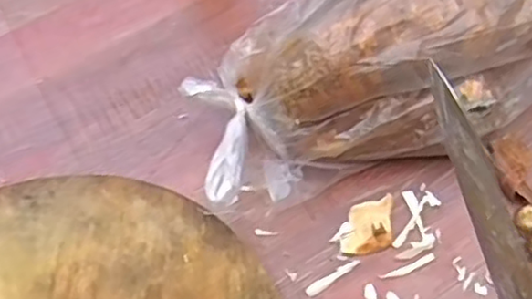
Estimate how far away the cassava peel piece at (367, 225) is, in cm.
36.0
